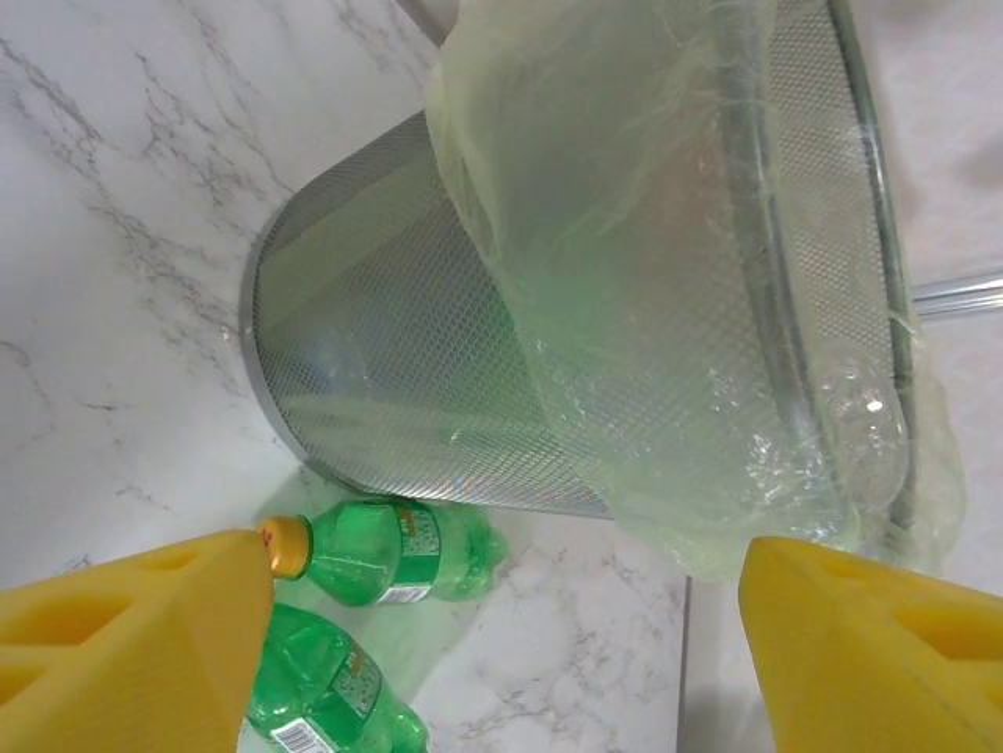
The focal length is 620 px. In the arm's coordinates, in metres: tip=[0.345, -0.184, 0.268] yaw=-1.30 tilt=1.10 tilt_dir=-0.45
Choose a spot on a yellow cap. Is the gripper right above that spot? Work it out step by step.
Yellow cap: pixel (284, 534)
Where the gripper would land: (15, 525)
Gap right in the image ≈ 0.098 m
Gap up in the image ≈ -0.004 m
Image right, in the arm's axes = (cos(yaw), sin(yaw)) = (cos(-1.30), sin(-1.30)) = (0.267, -0.964)
Image up, in the arm's axes = (-sin(yaw), cos(yaw)) = (0.964, 0.267)
Move = gap right * image right + gap up * image up = 0.098 * (0.267, -0.964) + (-0.004) * (0.964, 0.267) = (0.022, -0.096) m
Target = tip + move = (0.345, -0.184) + (0.022, -0.096) = (0.367, -0.280) m
Distance to move = sqrt(0.022^2 + (-0.096)^2) = 0.098 m
Lined up (within 0.02 m)? 0.098 >= 0.02, so no
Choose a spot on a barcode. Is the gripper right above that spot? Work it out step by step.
Barcode: pixel (398, 595)
Where the gripper would land: (15, 525)
Gap right in the image ≈ 0.166 m
Gap up in the image ≈ -0.038 m
Image right, in the arm's axes = (cos(yaw), sin(yaw)) = (cos(-1.30), sin(-1.30)) = (0.267, -0.964)
Image up, in the arm's axes = (-sin(yaw), cos(yaw)) = (0.964, 0.267)
Move = gap right * image right + gap up * image up = 0.166 * (0.267, -0.964) + (-0.038) * (0.964, 0.267) = (0.008, -0.170) m
Target = tip + move = (0.345, -0.184) + (0.008, -0.170) = (0.353, -0.354) m
Distance to move = sqrt(0.008^2 + (-0.170)^2) = 0.170 m
Lined up (within 0.02 m)? 0.170 >= 0.02, so no
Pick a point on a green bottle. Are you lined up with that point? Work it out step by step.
Green bottle: pixel (384, 549)
Where the gripper would land: (15, 525)
Gap right in the image ≈ 0.148 m
Gap up in the image ≈ -0.013 m
Image right, in the arm's axes = (cos(yaw), sin(yaw)) = (cos(-1.30), sin(-1.30)) = (0.267, -0.964)
Image up, in the arm's axes = (-sin(yaw), cos(yaw)) = (0.964, 0.267)
Move = gap right * image right + gap up * image up = 0.148 * (0.267, -0.964) + (-0.013) * (0.964, 0.267) = (0.027, -0.146) m
Target = tip + move = (0.345, -0.184) + (0.027, -0.146) = (0.372, -0.330) m
Distance to move = sqrt(0.027^2 + (-0.146)^2) = 0.148 m
Lined up (within 0.02 m)? 0.148 >= 0.02, so no
